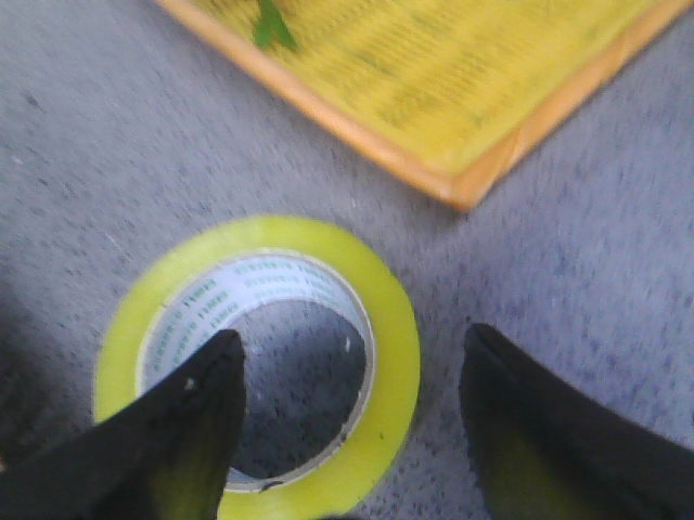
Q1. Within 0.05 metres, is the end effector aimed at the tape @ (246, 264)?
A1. yes

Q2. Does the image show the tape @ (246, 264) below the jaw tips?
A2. No.

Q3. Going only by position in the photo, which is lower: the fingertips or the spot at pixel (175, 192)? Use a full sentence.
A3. In the photo, the fingertips appear lower than the spot at pixel (175, 192).

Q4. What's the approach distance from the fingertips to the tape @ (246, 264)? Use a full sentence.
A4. The tape @ (246, 264) lies ahead of the gripper tips, along the gripper axis, by 0.092 metres.

